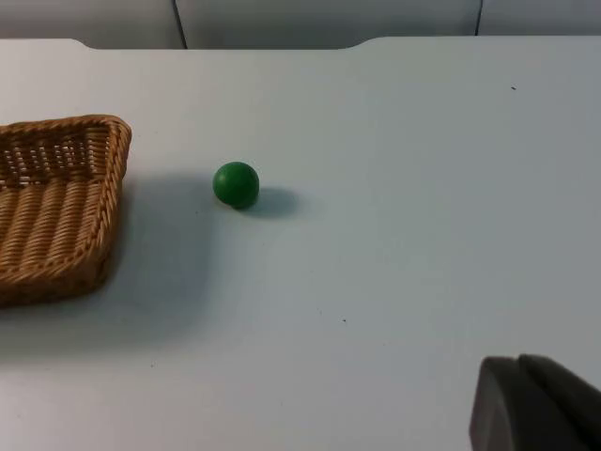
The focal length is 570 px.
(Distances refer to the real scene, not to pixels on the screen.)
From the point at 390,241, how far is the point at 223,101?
0.946ft

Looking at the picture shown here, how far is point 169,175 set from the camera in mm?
599

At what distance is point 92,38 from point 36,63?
0.11 metres

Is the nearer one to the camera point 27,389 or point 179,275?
point 27,389

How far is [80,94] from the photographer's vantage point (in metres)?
0.71

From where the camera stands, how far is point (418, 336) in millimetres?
447

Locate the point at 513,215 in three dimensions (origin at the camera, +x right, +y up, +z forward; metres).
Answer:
(0.194, 0.024, 0.524)

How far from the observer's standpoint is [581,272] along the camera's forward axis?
47.5 cm

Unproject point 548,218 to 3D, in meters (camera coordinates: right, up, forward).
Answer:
(0.224, 0.021, 0.518)

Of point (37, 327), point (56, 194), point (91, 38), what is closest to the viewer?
point (37, 327)

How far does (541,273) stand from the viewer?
479mm

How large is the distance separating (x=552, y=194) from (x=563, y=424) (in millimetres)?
491

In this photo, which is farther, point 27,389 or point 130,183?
point 130,183

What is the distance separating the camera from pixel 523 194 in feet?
1.77

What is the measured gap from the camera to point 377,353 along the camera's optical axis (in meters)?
0.44

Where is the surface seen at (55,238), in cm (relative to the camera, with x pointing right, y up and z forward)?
(-22.3, 0.3, 52.8)

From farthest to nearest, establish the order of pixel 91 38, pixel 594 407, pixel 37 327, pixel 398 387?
pixel 91 38
pixel 37 327
pixel 398 387
pixel 594 407

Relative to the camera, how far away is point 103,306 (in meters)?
0.49

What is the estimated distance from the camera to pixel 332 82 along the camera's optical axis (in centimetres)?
68.8

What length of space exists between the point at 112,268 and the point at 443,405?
0.31 m

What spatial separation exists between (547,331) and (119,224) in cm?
39.1

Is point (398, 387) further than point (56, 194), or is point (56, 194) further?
point (56, 194)

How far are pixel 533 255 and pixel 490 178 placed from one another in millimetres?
100
